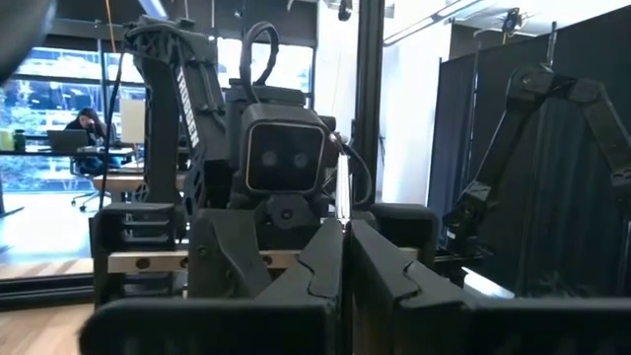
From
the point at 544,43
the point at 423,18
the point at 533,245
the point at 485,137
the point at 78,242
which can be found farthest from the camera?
the point at 423,18

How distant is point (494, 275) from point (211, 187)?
2.603 metres

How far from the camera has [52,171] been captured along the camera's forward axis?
3.594m

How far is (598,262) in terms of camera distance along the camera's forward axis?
1.680 meters

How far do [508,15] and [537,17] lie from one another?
35.2cm

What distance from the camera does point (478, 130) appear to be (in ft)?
7.573

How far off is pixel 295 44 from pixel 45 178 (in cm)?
332.1

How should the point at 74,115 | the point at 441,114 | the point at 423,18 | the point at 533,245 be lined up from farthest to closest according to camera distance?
the point at 74,115 → the point at 423,18 → the point at 441,114 → the point at 533,245

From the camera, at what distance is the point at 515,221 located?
6.996ft

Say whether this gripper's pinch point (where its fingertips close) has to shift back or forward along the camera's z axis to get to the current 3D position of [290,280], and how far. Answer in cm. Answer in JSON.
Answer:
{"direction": "back", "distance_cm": 4.5}

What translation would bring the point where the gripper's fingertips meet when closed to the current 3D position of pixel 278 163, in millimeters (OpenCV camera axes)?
(-33, -29, 77)

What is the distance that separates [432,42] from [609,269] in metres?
2.749

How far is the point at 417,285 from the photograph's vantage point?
0.207 feet

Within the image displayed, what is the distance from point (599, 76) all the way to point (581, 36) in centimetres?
24.9

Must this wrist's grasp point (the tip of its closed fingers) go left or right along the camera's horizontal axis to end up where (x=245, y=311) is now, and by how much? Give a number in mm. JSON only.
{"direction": "left", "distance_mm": 18}

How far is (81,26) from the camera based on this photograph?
3632 millimetres

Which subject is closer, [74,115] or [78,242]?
[78,242]

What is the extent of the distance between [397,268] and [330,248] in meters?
0.018

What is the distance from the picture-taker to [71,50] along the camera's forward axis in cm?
362.3

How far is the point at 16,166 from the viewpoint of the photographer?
11.500 ft

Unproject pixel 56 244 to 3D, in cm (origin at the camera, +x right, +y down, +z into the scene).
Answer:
(-237.9, 57.7, 287.8)

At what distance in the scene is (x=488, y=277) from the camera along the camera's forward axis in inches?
93.65

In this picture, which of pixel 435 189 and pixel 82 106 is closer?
pixel 435 189

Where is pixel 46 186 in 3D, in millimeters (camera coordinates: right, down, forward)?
(-3083, 69, 3595)

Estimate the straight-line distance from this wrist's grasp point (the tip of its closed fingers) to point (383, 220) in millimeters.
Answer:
83

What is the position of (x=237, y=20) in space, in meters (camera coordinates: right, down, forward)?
(-0.952, -1.896, 3.750)
